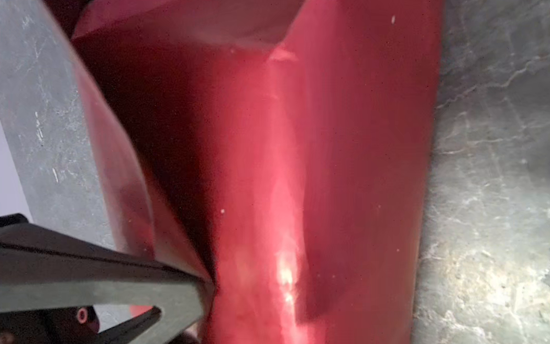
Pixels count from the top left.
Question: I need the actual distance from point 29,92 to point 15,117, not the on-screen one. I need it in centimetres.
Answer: Close to 8.3 centimetres.

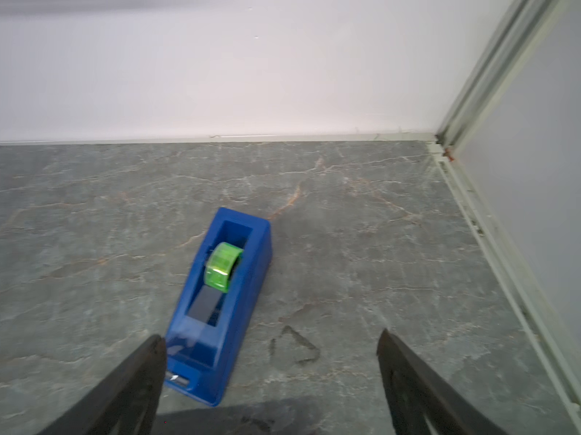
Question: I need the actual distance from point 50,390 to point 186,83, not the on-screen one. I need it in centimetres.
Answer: Close to 37.7 centimetres.

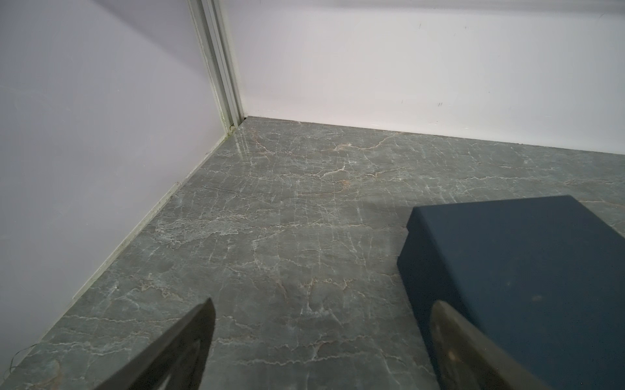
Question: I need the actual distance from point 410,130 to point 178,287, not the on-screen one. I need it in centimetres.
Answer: Close to 40.9 centimetres.

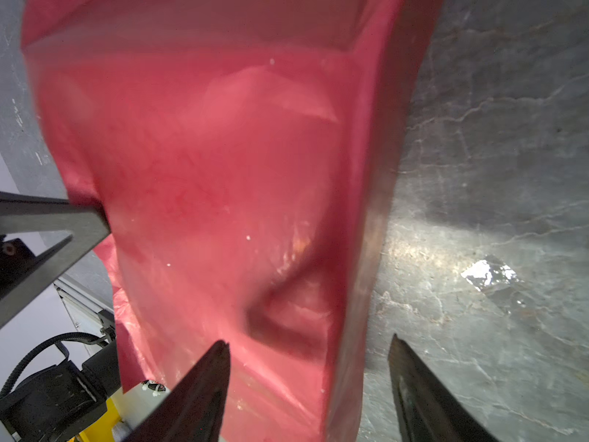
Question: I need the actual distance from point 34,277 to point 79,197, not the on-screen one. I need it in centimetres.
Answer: Close to 4.2 centimetres.

